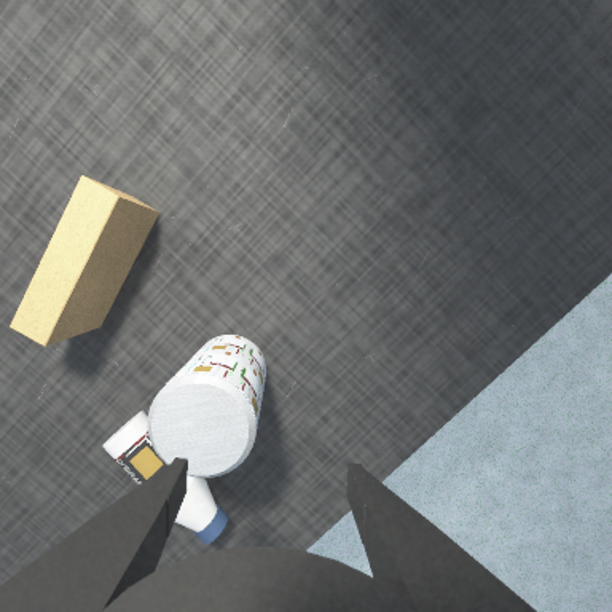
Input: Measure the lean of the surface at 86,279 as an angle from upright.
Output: 1 degree.
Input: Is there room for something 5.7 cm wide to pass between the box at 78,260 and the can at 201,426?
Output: Yes.
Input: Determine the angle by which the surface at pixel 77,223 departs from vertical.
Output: 90 degrees.
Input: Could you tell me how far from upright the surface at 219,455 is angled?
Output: 90 degrees.
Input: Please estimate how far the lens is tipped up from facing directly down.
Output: 8 degrees.
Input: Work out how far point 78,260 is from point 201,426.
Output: 14.1 cm.
